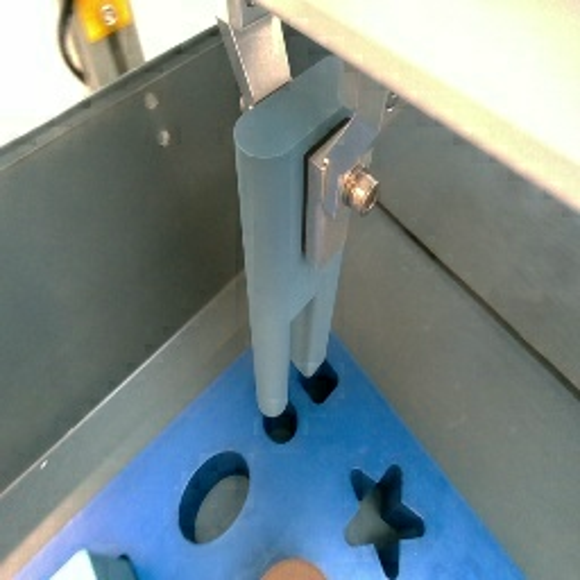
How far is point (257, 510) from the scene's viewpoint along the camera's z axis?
201mm

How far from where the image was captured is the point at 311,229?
125 mm

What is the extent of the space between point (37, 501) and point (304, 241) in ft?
0.816

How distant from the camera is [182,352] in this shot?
0.296m

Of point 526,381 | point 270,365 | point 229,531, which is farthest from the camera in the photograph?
point 526,381

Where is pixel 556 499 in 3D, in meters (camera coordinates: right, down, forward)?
(0.197, 0.114, 0.253)

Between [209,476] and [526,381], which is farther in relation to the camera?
[526,381]

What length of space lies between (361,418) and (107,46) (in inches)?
10.07

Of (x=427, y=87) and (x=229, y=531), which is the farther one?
(x=229, y=531)

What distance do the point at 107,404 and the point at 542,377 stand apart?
0.355 meters

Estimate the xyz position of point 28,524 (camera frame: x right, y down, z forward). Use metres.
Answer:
(-0.175, 0.121, 0.240)

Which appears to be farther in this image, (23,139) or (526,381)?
(526,381)

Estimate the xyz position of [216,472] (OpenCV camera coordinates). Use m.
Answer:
(-0.044, 0.091, 0.233)

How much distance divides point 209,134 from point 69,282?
123 millimetres

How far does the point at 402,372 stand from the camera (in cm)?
29.2

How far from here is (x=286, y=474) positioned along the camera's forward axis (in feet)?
0.690

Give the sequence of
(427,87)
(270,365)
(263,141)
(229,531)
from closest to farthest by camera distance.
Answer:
(427,87), (263,141), (270,365), (229,531)

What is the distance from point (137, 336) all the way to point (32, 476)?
102 millimetres

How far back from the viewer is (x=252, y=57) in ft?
0.368

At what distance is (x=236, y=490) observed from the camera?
0.812 ft

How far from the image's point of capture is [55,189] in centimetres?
20.6

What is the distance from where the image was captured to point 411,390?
286 millimetres

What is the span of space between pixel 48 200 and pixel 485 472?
326 millimetres
